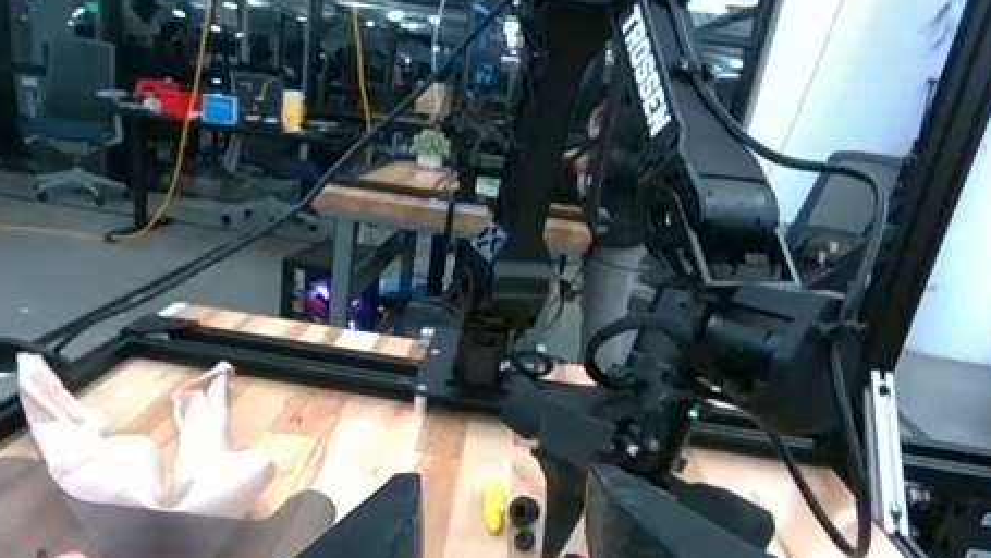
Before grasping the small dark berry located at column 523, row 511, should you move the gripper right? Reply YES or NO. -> YES.
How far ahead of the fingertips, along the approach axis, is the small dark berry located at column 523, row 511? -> 37.0 centimetres.
